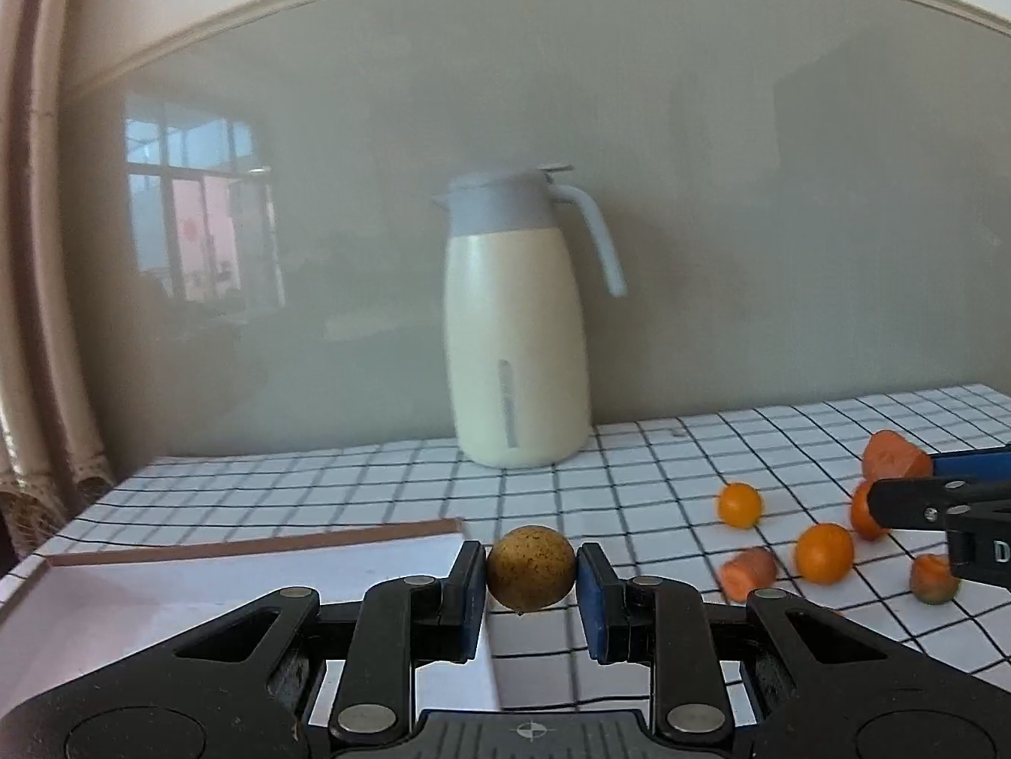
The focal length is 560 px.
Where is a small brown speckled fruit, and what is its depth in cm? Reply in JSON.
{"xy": [530, 568], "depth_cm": 13.8}
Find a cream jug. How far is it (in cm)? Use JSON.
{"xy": [516, 322], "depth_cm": 48.3}
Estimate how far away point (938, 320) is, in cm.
59.6
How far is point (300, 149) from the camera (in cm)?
54.4
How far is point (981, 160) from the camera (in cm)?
52.6
